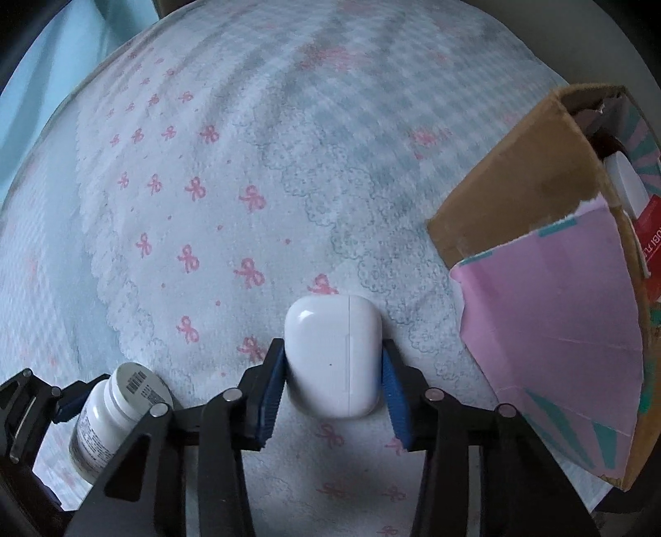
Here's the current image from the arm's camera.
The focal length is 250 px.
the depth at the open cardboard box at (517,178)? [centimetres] 6.2 cm.
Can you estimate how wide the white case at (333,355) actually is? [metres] 0.041 m.
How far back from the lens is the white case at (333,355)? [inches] 4.0 in.
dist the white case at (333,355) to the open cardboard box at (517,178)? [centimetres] 9.7 cm.
